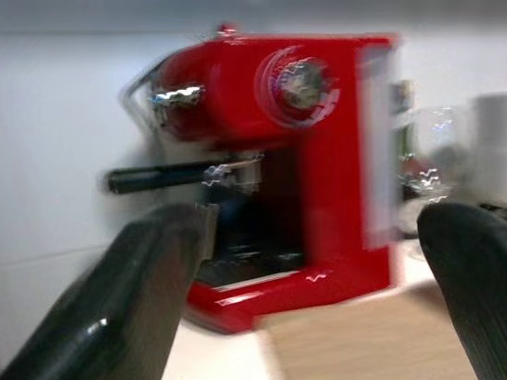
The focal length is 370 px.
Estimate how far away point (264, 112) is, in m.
0.33
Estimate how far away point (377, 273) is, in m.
0.41
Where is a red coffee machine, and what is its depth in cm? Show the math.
Pixel: (292, 109)
Edge pixels: (253, 35), (253, 325)
Span in pixels = 325 - 35 = 290 px
True span ≈ 27.2 cm
Distance = focal length × true span / span in pixels = 370 × 27.2 / 290 = 34.7 cm
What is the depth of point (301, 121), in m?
0.35
